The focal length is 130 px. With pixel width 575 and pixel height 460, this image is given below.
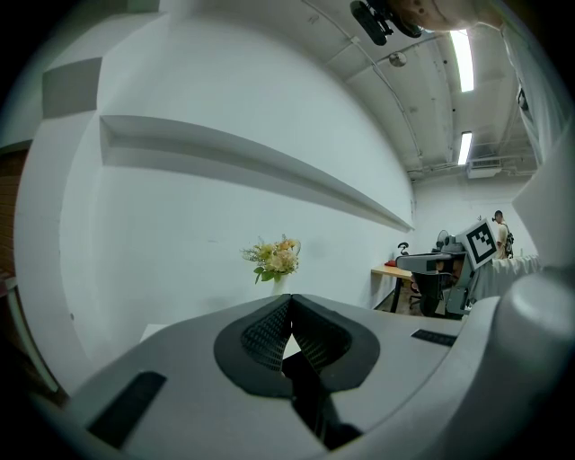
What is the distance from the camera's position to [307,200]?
33.79 inches

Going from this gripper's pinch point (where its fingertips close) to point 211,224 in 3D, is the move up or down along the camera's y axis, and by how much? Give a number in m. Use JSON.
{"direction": "up", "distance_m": 0.075}

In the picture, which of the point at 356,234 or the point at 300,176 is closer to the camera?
the point at 300,176

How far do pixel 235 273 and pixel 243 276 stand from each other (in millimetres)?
43

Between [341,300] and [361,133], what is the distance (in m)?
1.649

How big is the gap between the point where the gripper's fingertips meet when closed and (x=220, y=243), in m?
0.558

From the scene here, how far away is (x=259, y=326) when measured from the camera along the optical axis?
73 mm

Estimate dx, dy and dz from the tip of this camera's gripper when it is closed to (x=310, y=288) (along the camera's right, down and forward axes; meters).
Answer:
(0.149, 0.355, 0.764)

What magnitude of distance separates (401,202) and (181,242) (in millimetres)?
2823

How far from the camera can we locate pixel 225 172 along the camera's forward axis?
1.914ft

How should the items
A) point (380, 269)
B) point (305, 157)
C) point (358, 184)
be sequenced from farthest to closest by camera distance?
point (380, 269), point (358, 184), point (305, 157)

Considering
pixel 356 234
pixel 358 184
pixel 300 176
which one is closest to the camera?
pixel 300 176

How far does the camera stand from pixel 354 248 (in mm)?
1178

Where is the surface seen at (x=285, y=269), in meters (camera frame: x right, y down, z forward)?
(-0.007, 0.124, 0.409)

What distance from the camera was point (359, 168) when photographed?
1010mm

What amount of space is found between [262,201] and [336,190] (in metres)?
0.616

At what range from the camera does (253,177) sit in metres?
0.660

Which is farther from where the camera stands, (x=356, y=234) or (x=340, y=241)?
(x=356, y=234)

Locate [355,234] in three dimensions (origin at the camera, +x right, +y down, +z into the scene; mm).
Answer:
(634, 47, 1189)

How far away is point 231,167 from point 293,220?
0.441 metres

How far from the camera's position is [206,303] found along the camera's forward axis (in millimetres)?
526

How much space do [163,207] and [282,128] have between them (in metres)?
0.650

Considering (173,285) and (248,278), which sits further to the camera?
(248,278)

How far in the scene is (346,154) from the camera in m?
0.897

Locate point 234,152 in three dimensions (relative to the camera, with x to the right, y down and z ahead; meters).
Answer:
(-0.255, -0.368, 0.574)

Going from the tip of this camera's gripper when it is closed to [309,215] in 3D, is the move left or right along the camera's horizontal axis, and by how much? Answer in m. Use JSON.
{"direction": "right", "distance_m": 0.135}

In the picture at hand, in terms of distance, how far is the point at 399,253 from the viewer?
221.4cm
